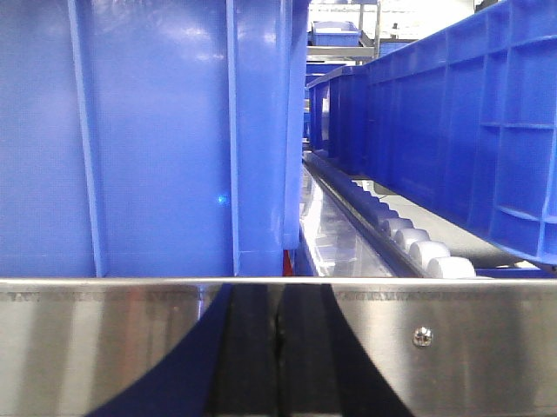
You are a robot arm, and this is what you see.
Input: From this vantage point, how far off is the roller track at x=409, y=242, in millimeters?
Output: I'd estimate 342 millimeters.
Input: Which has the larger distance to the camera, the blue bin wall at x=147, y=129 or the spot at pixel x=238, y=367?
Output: The more distant is the blue bin wall at x=147, y=129.
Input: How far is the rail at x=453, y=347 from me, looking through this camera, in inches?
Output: 8.2 inches or so.
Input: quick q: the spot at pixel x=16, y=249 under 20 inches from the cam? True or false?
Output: True.
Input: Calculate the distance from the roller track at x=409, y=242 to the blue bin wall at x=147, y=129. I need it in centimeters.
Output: Close to 22.6 centimeters.
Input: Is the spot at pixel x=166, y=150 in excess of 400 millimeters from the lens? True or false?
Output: False.
